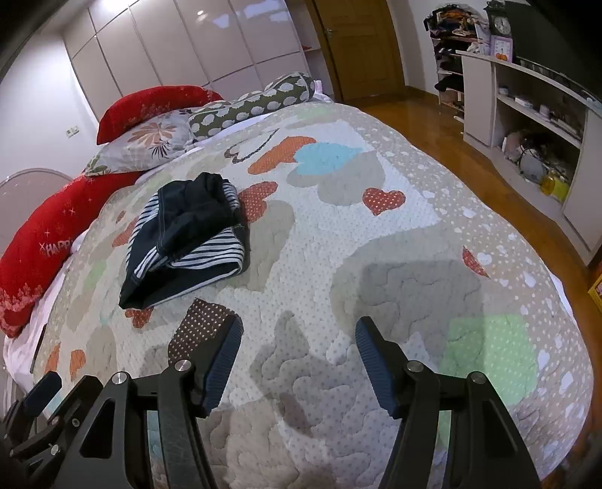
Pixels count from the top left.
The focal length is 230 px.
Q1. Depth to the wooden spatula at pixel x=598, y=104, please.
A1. I don't see any wooden spatula in this image.

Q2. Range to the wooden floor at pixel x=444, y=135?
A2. Depth: 127.0 cm.

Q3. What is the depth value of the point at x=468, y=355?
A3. Somewhere near 10.6 cm.

